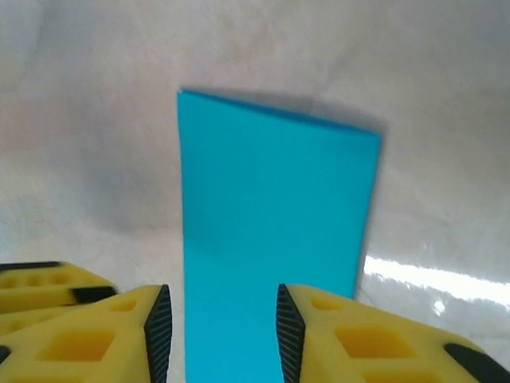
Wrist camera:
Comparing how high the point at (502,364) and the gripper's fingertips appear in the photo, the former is lower.
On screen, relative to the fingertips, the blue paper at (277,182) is higher.
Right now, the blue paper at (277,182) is 72 mm from the gripper tips.
